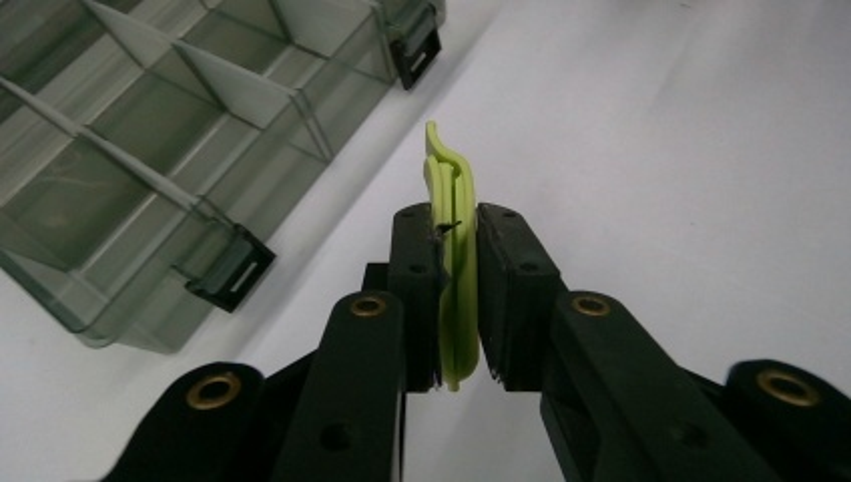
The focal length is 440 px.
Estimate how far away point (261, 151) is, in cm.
14.5
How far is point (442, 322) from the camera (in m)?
0.095
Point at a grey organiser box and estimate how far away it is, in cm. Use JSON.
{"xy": [185, 105], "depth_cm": 18.5}
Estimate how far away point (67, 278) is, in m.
0.169
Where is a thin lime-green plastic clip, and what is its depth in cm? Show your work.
Location: (448, 167)
Endpoints: (447, 148), (465, 376)
Size in the image = sqrt((465 - 447)^2 + (376 - 148)^2) = 229 px
Physical size ≈ 5.0 cm
Depth = focal length * physical size / size in the image = 440 * 5.0 / 229 = 9.6 cm
